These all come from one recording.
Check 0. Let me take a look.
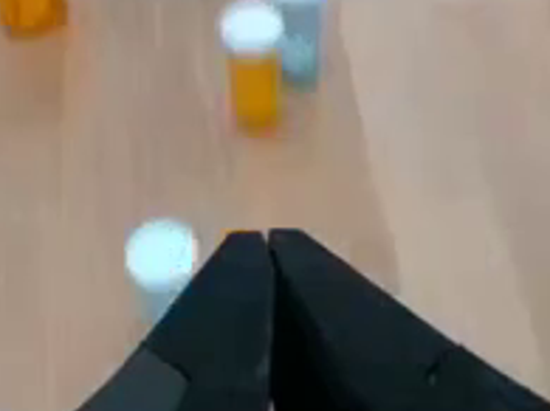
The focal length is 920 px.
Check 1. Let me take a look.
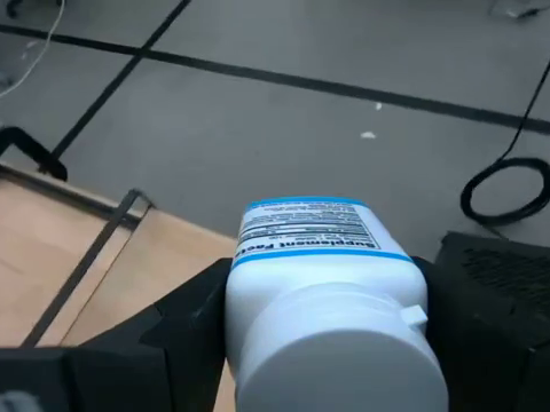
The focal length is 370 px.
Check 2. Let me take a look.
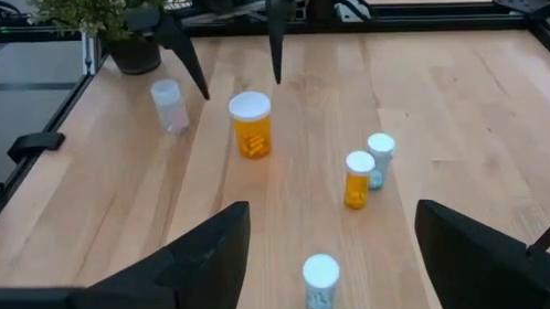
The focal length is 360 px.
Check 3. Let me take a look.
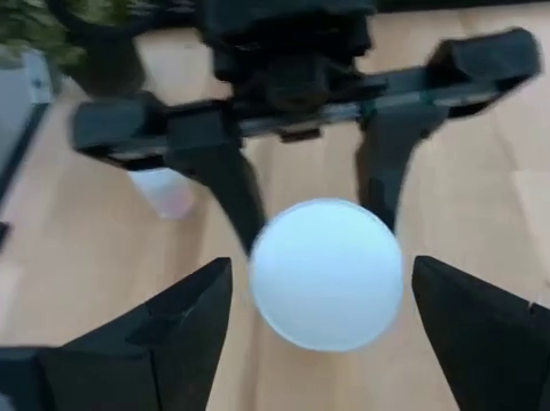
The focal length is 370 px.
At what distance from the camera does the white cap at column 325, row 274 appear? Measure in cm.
10.7 cm.
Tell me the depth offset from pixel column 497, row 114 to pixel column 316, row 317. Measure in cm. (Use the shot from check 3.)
-20.3 cm.
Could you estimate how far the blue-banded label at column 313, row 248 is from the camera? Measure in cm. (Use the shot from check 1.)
9.0 cm.
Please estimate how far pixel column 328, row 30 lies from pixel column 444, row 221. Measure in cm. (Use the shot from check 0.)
11.9 cm.
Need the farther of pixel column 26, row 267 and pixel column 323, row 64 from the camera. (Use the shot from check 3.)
Pixel column 26, row 267.
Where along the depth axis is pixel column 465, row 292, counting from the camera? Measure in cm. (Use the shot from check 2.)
7.8 cm.
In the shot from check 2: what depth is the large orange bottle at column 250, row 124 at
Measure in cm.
38.1 cm.
